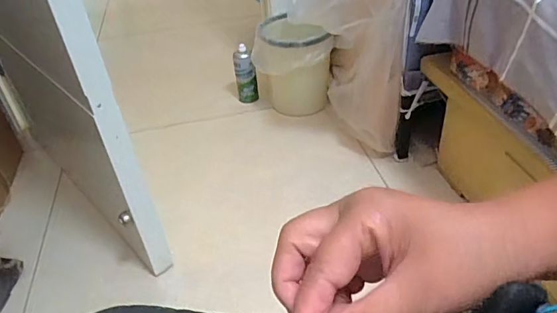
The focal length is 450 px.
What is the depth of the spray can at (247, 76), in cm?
140.6
